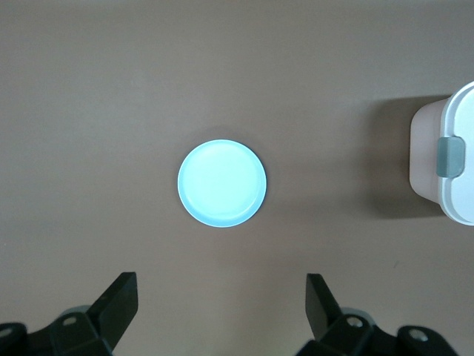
Measure the width of the light blue plate at column 222, row 183 from the image.
[a] 40.3cm
[b] 18.7cm
b
Which one is more distant from the lens: the white box at column 455, row 159 or the light blue plate at column 222, row 183?
[a] the light blue plate
[b] the white box
a
